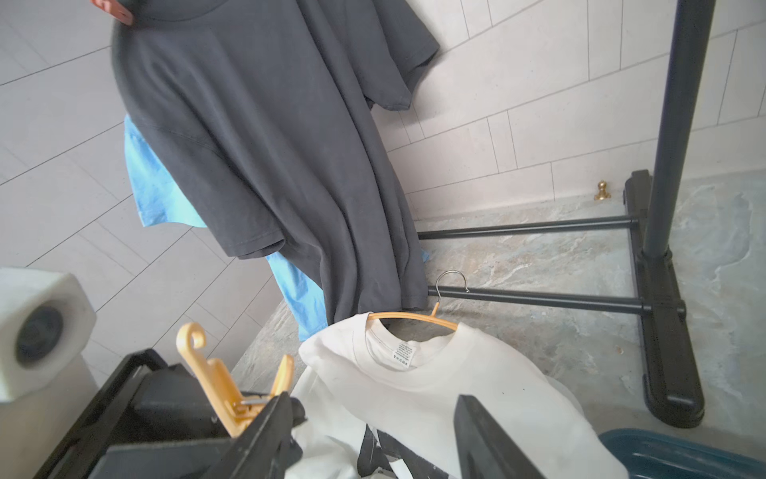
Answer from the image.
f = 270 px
| offset from gripper axis to the pale yellow plastic clothespin at (x=235, y=408) | left 6.7 cm, down 3.3 cm |
| jaw tips to the white t-shirt at (x=395, y=381) forward along the gripper's axis | 17.3 cm |
| the white t-shirt at (x=395, y=381) left/right from fingers | right 2.8 cm |
| TCP to the pale yellow plastic clothespin at (x=235, y=408) along tool axis | 2.3 cm |
